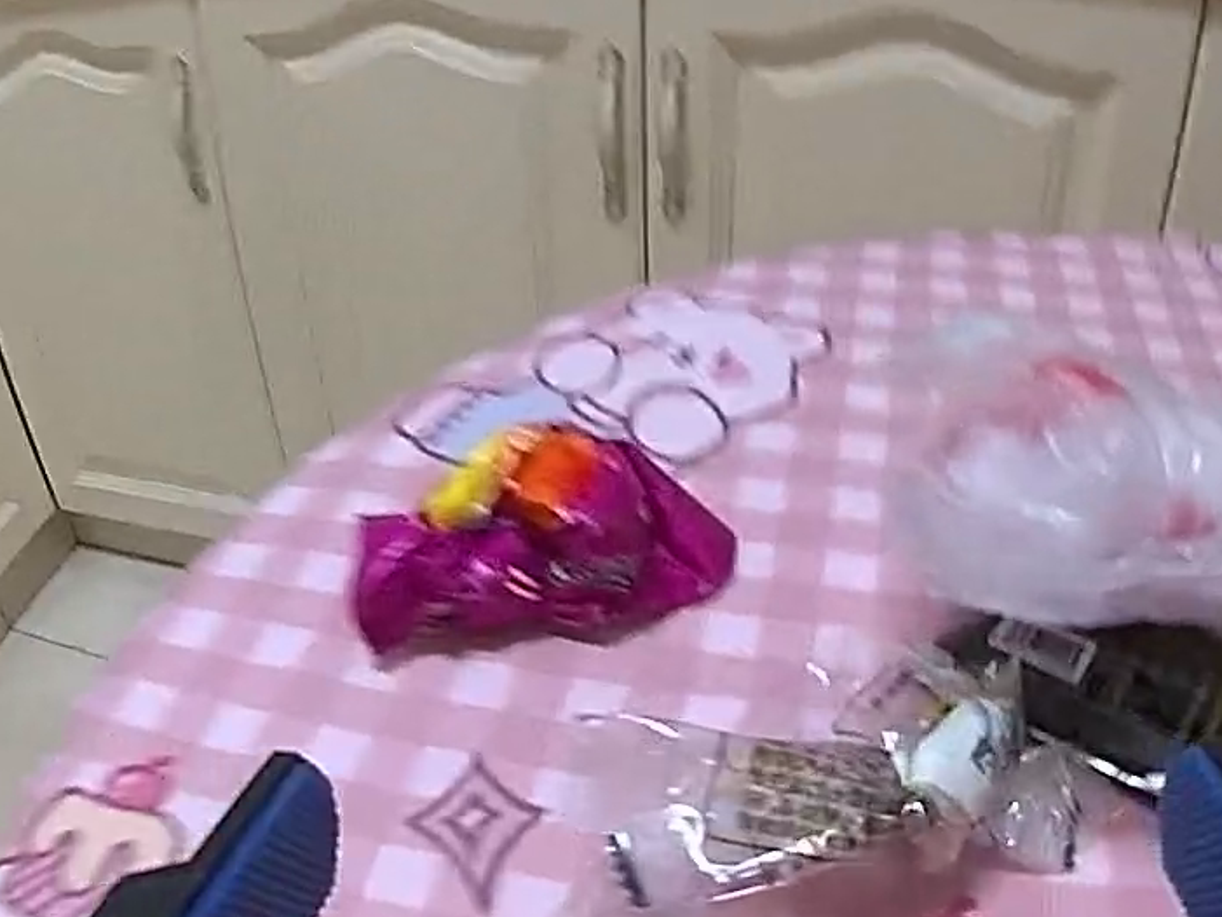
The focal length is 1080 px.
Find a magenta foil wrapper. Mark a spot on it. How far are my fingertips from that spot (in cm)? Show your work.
Where the fingertips would meet: at (742, 742), depth ≈ 13.1 cm
Magenta foil wrapper: at (642, 550), depth ≈ 22.4 cm
Forward = object depth - fingertip depth = 22.4 - 13.1 = 9.3 cm
Right of the fingertips ≈ -2.1 cm
Down from the fingertips ≈ -1.7 cm
Total distance = √(forward² + right² + down²) = √(9.3² + (-2.1)² + (-1.7)²) = 9.7 cm
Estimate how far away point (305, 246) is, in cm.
89.7
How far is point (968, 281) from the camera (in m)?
0.364
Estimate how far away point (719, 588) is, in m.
0.238
